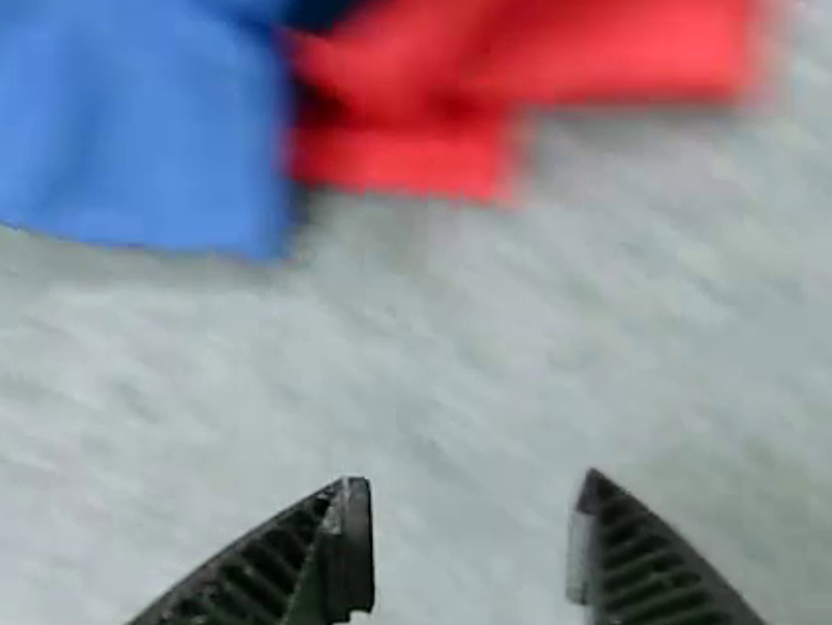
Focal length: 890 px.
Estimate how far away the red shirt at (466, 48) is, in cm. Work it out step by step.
True span ~ 13.0 cm
Endpoints: (290, 48), (771, 48)
Span in pixels = 771 - 290 = 481 px
Distance = focal length * true span / span in pixels = 890 * 13.0 / 481 = 24.1 cm
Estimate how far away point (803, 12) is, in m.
0.244
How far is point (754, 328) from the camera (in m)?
0.232
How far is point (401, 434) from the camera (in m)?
0.240
